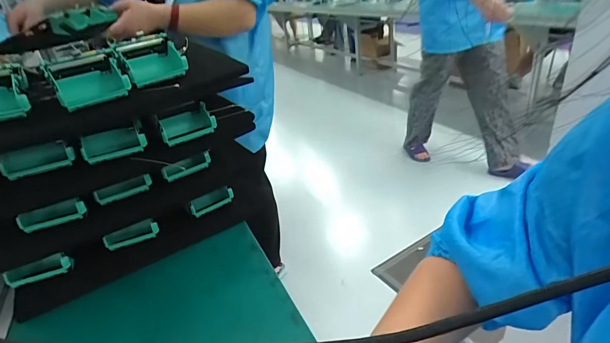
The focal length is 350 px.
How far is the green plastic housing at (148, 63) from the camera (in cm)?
42.4
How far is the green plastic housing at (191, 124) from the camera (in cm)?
45.6
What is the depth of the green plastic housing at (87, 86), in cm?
37.8
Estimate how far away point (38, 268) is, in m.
0.43
